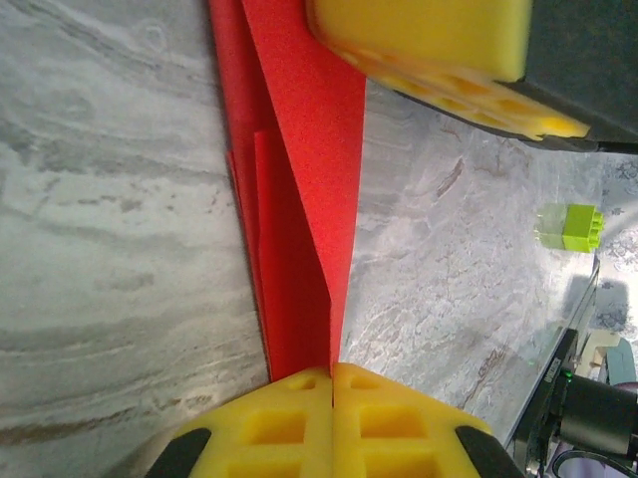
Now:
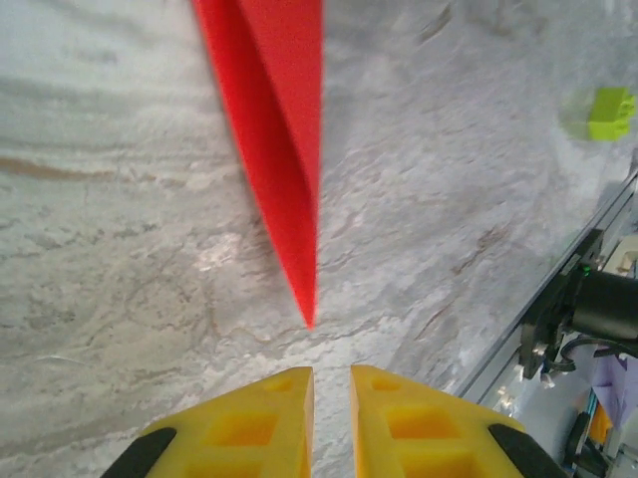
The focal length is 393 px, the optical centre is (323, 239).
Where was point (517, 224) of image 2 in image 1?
[511, 344]
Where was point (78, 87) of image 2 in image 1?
[109, 320]
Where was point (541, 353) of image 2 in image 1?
[535, 472]
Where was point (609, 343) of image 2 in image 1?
[600, 457]
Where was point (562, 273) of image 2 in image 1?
[546, 379]
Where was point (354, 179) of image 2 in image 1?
[375, 344]
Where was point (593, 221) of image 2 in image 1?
[567, 321]
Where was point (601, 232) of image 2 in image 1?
[576, 333]
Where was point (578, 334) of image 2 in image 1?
[568, 445]
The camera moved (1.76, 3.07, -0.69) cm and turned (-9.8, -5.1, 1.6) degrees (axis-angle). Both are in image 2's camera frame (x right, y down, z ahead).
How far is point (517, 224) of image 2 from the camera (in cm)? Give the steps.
Match in image 1: (511, 344)
Lens distortion: small
Corrected for the turn = (511, 344) rotated by (9.8, 5.1, -1.6) degrees = (552, 272)
Parallax in y = 272 - 224 = 48 px
Pixels from centre = 272 - 239 = 33 px
Depth = (focal length * move down - pixels from centre * move ahead) / parallax = (393 * 3.07 - 33 * (-0.69)) / 48 = (1206.51 - (-22.77)) / 48 = 1229.28 / 48 = 25.6 cm
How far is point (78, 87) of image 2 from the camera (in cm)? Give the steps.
Match in image 1: (109, 320)
Lens distortion: small
Corrected for the turn = (109, 320) rotated by (9.8, 5.1, -1.6) degrees = (157, 255)
Parallax in y = 255 - 87 = 168 px
Pixels from centre = 255 - 239 = 16 px
Depth = (focal length * move down - pixels from centre * move ahead) / parallax = (393 * 3.07 - 16 * (-0.69)) / 168 = (1206.51 - (-11.04)) / 168 = 1217.55 / 168 = 7.2 cm
